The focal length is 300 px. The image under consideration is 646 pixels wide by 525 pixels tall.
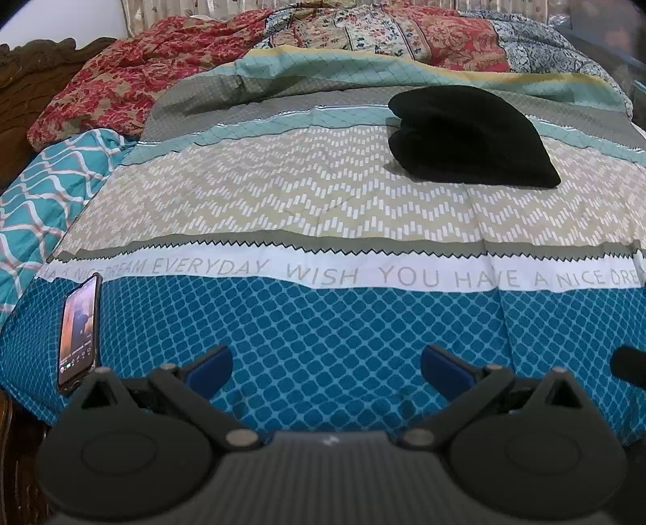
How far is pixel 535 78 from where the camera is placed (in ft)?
1.567

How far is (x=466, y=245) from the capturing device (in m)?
0.263

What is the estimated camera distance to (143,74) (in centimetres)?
57.4

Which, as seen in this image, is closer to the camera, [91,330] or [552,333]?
[552,333]

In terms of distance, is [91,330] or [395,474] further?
[91,330]

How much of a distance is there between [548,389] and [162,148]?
0.698 m

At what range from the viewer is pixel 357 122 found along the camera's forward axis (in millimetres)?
449

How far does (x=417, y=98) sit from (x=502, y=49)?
1.497 feet

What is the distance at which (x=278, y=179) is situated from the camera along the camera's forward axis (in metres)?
0.357

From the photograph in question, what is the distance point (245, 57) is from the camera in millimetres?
572

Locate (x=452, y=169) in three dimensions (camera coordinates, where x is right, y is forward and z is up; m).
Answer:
(0.146, 0.323, 0.130)

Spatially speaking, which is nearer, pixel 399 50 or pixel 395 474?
pixel 395 474

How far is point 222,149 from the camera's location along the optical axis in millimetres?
454

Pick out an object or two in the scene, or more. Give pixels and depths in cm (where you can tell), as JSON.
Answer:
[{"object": "teal wavy-patterned cloth", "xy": [45, 202]}, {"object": "patterned bedspread", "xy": [323, 210], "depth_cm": 31.2}, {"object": "phone", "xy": [79, 335], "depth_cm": 24.4}]

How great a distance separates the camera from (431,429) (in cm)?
6.2

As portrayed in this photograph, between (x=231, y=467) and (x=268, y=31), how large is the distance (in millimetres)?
999

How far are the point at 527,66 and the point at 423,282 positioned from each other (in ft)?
2.398

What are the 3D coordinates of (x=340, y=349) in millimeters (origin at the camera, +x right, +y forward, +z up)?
(7, 211, -51)
